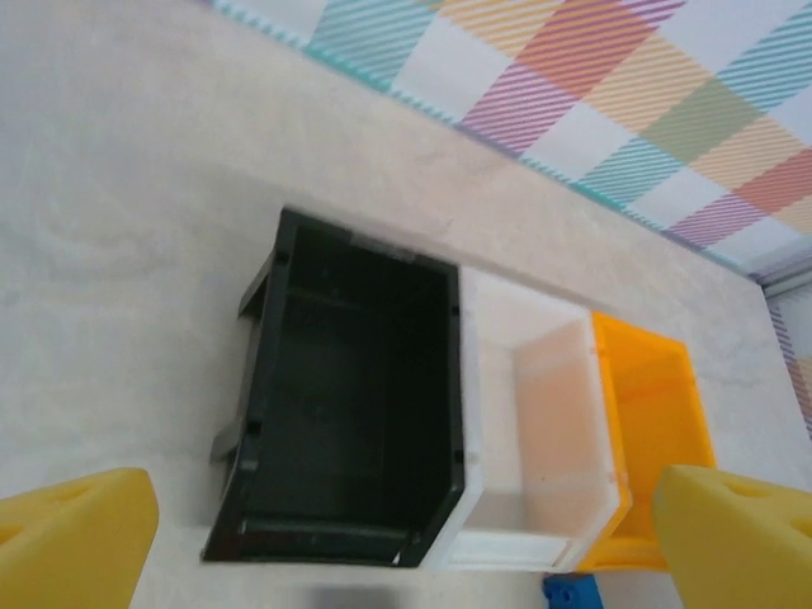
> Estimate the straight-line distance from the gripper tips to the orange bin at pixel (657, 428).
The gap between the jaw tips and the orange bin at pixel (657, 428) is about 0.403 meters.
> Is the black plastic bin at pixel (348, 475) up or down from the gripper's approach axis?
In the tool frame, pointing straight at the black plastic bin at pixel (348, 475) requires the gripper to move down.
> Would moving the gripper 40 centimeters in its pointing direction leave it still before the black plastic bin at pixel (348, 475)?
No
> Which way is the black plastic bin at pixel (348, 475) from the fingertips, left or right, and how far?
The left/right displacement of the black plastic bin at pixel (348, 475) relative to the tool tip is 0.032 meters to the left.
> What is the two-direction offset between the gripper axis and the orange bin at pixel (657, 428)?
Aligning the claw with the orange bin at pixel (657, 428) in the gripper frame takes 0.222 meters to the right and 0.207 meters down.
